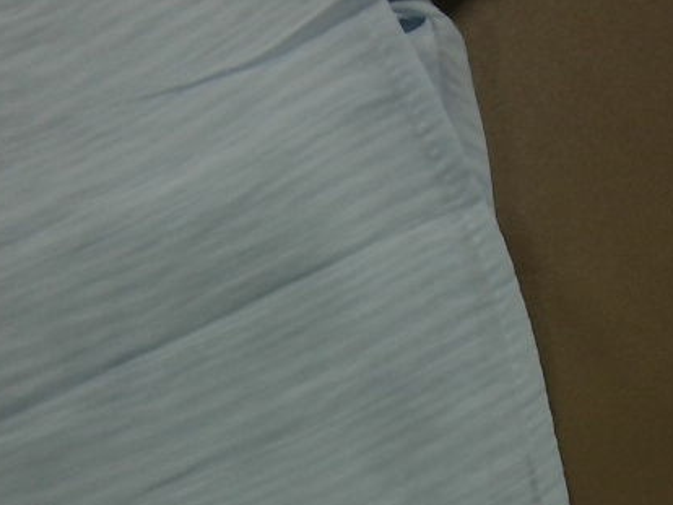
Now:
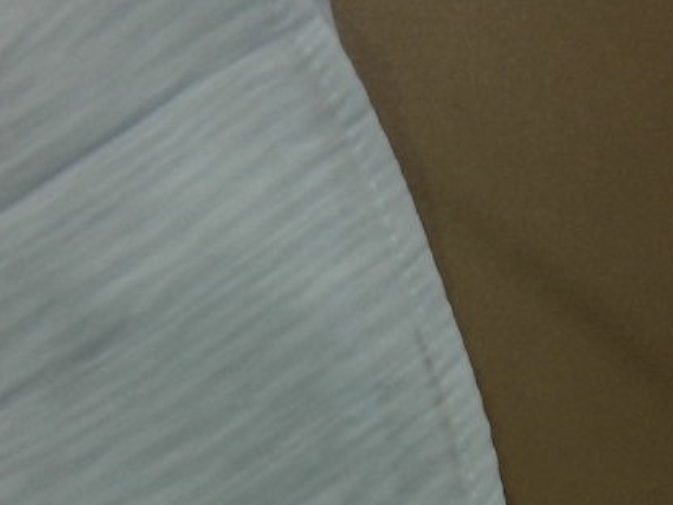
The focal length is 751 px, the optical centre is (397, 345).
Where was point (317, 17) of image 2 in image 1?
[482, 200]
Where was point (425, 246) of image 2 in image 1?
[542, 389]
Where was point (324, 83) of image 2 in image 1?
[481, 254]
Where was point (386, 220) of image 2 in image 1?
[515, 367]
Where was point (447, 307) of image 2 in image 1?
[555, 442]
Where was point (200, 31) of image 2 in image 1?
[389, 201]
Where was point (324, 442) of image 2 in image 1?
out of view
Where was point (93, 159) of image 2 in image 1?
[295, 290]
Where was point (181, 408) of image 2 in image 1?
[338, 491]
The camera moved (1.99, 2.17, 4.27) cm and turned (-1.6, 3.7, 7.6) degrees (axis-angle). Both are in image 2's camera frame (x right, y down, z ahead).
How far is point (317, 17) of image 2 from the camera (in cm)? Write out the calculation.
In image 1: (482, 200)
Lens distortion: small
With the camera's turn undone = (482, 200) rotated by (1.6, -3.7, -7.6) degrees = (412, 172)
Disparity in y = 172 − 17 = 155 px
Pixels from centre = 172 − 345 = -173 px
Depth = (focal length × move down − pixels from centre × move ahead) ÷ disparity = (751 × 2.17 − (-173) × 4.27) ÷ 155 = (1629.67 − (-738.71)) ÷ 155 = 2368.38 ÷ 155 = 15.3 cm
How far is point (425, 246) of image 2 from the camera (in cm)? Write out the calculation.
In image 1: (542, 389)
Lens distortion: small
With the camera's turn undone = (542, 389) rotated by (1.6, -3.7, -7.6) degrees = (495, 352)
Disparity in y = 352 − 246 = 106 px
Pixels from centre = 352 − 345 = 7 px
Depth = (focal length × move down − pixels from centre × move ahead) ÷ disparity = (751 × 2.17 − 7 × 4.27) ÷ 106 = (1629.67 − 29.89) ÷ 106 = 1599.78 ÷ 106 = 15.1 cm
